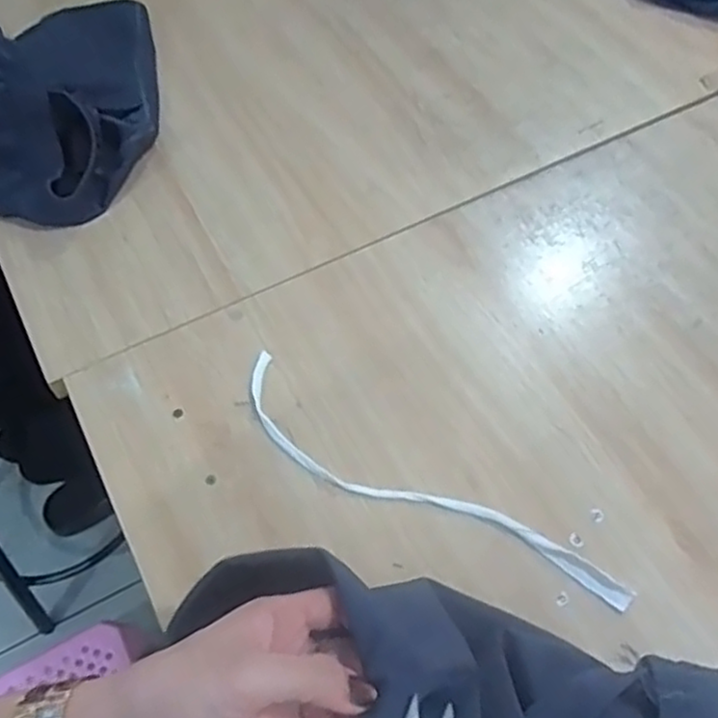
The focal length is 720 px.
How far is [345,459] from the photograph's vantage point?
1.849 feet

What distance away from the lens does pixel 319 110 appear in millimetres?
783

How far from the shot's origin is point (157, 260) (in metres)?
0.669

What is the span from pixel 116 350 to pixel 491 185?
0.392m

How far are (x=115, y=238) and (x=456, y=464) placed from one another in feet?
1.244

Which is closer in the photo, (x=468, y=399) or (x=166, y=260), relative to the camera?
(x=468, y=399)

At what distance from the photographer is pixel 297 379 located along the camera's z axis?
0.595 m

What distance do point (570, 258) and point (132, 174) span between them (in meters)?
0.433

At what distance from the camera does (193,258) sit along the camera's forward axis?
668mm

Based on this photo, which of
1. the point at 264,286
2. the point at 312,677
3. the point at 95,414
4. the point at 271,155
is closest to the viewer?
the point at 312,677

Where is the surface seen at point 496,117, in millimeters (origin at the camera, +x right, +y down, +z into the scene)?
(151, -264, 792)

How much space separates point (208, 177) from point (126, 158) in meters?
0.081

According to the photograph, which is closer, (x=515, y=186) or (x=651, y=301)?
(x=651, y=301)

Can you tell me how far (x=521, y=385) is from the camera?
1.954 feet

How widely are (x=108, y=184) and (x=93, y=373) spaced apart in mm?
215

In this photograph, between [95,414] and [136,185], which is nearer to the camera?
[95,414]

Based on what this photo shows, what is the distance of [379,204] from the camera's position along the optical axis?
70.1 cm

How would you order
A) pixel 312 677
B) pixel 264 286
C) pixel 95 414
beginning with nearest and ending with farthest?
pixel 312 677, pixel 95 414, pixel 264 286

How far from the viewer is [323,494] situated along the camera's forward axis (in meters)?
0.541

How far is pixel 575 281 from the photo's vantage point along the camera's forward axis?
651mm

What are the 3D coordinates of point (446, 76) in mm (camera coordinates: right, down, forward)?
(100, -321, 824)

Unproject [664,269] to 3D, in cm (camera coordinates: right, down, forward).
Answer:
(27.8, -8.1, 65.8)

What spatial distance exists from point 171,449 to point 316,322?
0.162m
